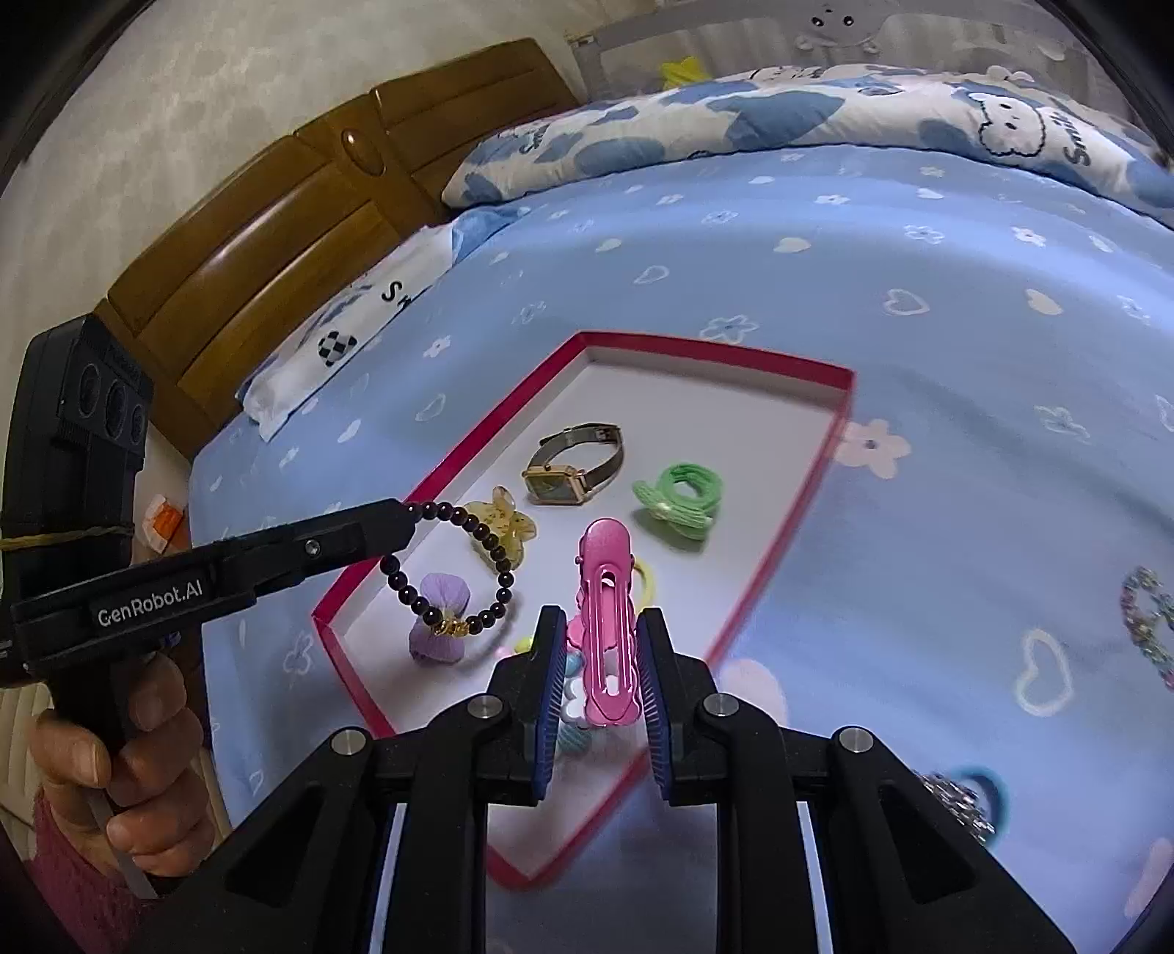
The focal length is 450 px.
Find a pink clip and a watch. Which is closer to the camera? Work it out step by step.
Pink clip: at (605, 624), depth ≈ 12.4 cm
Watch: at (552, 485), depth ≈ 25.9 cm
Compare the depths: 12.4 < 25.9
Closer to the camera: pink clip
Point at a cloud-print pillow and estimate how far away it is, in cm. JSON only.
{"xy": [662, 127], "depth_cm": 69.4}
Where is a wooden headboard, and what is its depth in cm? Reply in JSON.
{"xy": [340, 190], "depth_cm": 85.8}
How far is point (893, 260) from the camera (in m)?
0.289
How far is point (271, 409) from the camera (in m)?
0.647
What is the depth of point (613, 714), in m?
0.111
